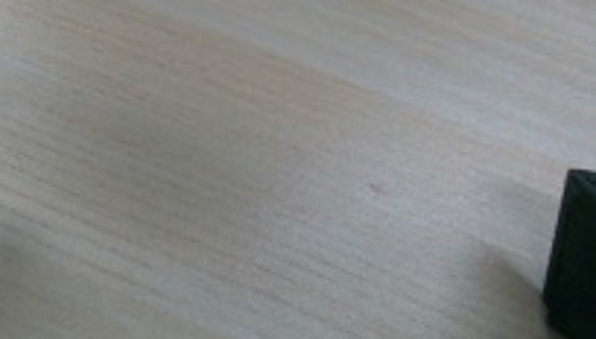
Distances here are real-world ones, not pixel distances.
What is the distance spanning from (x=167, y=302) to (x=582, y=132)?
7.9cm

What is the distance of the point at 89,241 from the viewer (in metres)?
0.099

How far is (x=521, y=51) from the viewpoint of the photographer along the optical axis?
0.129 m

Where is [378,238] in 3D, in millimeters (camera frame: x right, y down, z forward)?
(12, 11, 107)

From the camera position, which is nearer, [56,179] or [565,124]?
[56,179]

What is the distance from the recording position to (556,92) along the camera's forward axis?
125mm

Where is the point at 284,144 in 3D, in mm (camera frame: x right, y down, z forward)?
(-3, -4, 112)

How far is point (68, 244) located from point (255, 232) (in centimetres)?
3.0

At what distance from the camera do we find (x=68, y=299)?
0.309ft

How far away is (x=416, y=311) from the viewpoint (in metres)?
0.103

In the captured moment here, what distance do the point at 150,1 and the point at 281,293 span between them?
0.062 m

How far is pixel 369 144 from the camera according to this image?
0.114m

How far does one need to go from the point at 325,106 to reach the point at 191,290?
1.62 inches

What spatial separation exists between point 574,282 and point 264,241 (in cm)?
4.3

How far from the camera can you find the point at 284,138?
0.368 feet

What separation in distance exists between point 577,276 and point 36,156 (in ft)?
0.272

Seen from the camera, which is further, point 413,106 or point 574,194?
point 413,106

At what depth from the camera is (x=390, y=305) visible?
103 millimetres

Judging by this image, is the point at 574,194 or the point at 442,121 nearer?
the point at 574,194

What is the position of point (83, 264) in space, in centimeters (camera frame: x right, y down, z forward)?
(-3.4, 1.5, 9.7)

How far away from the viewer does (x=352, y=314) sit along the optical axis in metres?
0.101
